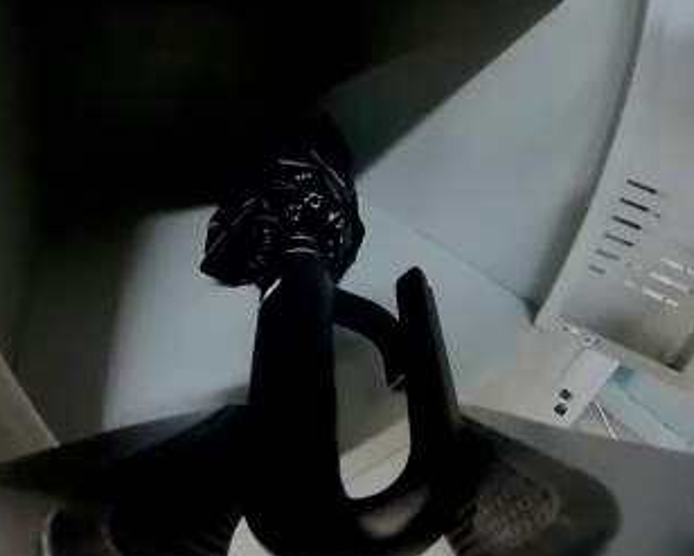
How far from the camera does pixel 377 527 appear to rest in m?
0.077

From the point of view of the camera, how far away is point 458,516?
8.1 centimetres

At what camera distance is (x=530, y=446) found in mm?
70

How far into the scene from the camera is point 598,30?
13.6cm

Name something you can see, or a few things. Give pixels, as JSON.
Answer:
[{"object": "umbrella", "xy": [291, 343]}]

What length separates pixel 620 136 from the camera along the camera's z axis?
0.493ft

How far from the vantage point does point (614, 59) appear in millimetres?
137

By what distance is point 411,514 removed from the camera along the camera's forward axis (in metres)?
0.079

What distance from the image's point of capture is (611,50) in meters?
0.136
